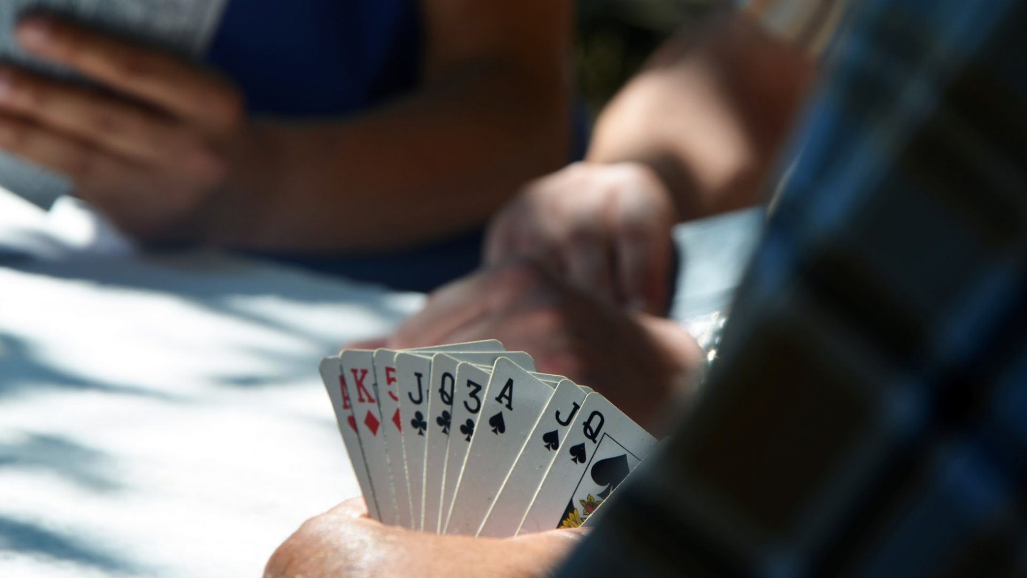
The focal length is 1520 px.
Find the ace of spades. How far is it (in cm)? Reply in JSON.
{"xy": [497, 443], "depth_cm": 61.3}
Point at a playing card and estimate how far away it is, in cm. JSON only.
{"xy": [446, 421], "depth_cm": 61.9}
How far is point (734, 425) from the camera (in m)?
0.394
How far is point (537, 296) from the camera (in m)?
0.830
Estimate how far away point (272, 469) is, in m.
0.755
